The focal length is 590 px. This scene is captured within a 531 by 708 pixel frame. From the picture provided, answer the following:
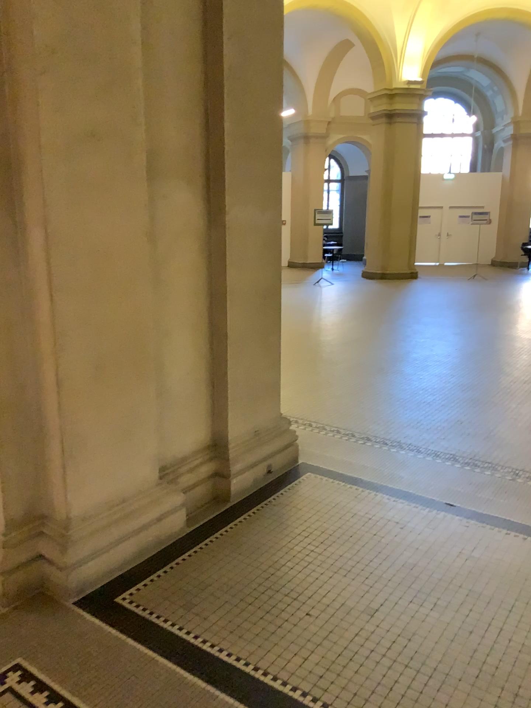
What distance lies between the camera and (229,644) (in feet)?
7.21

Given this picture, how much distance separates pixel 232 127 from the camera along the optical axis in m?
3.07

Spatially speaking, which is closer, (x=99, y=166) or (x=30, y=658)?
(x=30, y=658)

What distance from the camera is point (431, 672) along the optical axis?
2.07m

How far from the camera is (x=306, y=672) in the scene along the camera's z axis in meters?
2.07

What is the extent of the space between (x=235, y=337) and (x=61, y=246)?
1244mm

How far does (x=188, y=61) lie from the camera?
2871 millimetres

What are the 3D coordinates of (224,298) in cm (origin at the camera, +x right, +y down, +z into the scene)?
(-22, -26, 320)

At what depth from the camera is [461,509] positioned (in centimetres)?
322

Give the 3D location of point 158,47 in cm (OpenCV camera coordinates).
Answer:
(-48, -134, 263)

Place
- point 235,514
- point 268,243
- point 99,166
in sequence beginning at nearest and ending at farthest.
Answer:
point 99,166 < point 235,514 < point 268,243

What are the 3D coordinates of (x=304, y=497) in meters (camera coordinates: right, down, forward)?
(0.23, 0.87, 3.37)

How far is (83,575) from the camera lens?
2.53m

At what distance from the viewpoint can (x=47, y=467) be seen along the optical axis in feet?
8.23

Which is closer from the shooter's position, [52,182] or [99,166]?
[52,182]

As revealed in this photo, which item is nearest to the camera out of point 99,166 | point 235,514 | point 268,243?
point 99,166

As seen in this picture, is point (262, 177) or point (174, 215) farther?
point (262, 177)

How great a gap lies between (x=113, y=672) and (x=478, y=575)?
62.3 inches

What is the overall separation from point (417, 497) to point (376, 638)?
1238 mm

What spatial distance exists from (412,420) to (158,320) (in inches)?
99.5

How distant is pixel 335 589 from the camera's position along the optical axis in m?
2.53

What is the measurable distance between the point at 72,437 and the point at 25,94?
136cm

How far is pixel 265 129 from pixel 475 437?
103 inches
